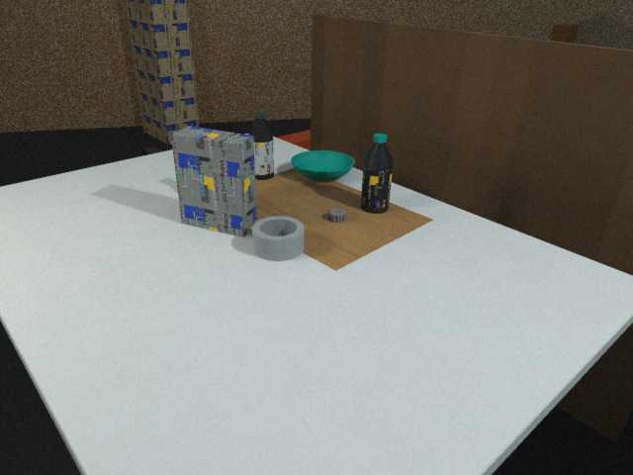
the spot at pixel [168, 174] z distance from camera = 138.9 centimetres
estimated 3D distance, the gear at [337, 215] to the bottle at [262, 146] = 32.5 centimetres
further back: the gear at [337, 215] or the bottle at [262, 146] = the bottle
camera range to the spot at pixel [56, 422] = 63.6 centimetres
lens-to-spot at pixel [496, 323] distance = 83.0 centimetres
est. distance the spot at pixel [168, 174] to the spot at pixel [269, 283] = 62.6 centimetres
the spot at pixel [272, 153] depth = 135.2 centimetres
